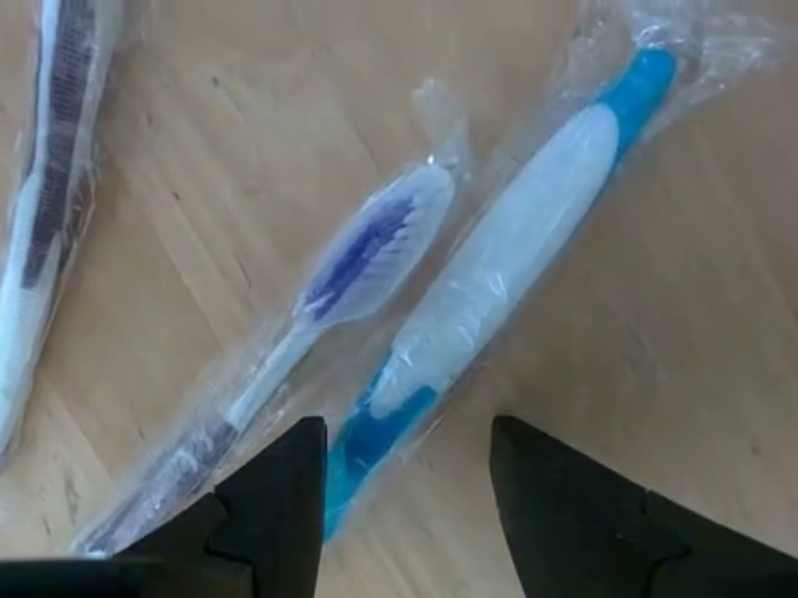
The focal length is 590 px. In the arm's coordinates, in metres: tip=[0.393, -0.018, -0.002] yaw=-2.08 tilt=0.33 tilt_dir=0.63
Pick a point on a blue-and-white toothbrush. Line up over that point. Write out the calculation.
Blue-and-white toothbrush: at (504, 299)
Going straight down, the gripper lands at: (406, 435)
Offset right in the image ≈ 0.016 m
Offset up in the image ≈ 0.026 m
Image right, in the arm's axes = (cos(yaw), sin(yaw)) = (cos(-2.08), sin(-2.08)) = (-0.487, -0.873)
Image up, in the arm's axes = (-sin(yaw), cos(yaw)) = (0.873, -0.487)
Move = offset right × image right + offset up × image up = 0.016 × (-0.487, -0.873) + 0.026 × (0.873, -0.487) = (0.015, -0.027) m
New position = tip + move = (0.393, -0.018) + (0.015, -0.027) = (0.408, -0.045) m
Distance to move = √(0.015² + (-0.027)²) = 0.031 m
Lined up already (within 0.02 m)? 0.031 ≥ 0.02, so no
